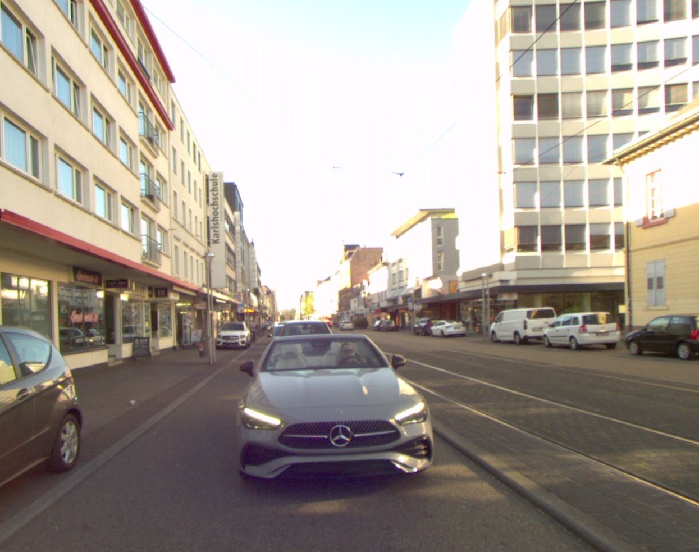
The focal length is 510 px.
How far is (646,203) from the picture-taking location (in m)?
25.3

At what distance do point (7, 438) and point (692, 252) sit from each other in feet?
82.2

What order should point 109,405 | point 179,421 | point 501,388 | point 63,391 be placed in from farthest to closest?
point 501,388
point 109,405
point 179,421
point 63,391

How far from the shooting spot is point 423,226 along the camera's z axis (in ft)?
206

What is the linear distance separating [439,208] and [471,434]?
59.0m

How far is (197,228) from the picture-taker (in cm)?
3830

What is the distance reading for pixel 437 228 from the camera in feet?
195

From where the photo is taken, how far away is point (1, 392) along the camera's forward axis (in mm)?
4113

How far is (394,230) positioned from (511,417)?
2801 inches

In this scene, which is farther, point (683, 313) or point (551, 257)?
point (551, 257)

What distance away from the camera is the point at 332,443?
409cm

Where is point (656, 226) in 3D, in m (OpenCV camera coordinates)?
(13.45, -2.08, 24.60)

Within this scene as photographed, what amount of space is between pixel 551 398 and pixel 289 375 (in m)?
5.50

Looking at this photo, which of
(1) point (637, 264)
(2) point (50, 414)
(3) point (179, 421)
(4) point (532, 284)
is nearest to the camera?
(2) point (50, 414)

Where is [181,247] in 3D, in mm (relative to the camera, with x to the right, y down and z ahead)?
(-10672, -1690, 31313)

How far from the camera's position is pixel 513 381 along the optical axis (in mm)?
12208

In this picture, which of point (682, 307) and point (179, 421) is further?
point (682, 307)

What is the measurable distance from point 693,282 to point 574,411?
17.3 metres

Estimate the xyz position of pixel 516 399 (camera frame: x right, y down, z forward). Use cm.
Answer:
(310, 236, 984)

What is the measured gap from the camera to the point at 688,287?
74.4 feet

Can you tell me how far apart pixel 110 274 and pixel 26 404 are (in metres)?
13.4

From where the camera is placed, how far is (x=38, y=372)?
4.83 metres

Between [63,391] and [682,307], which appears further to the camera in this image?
[682,307]
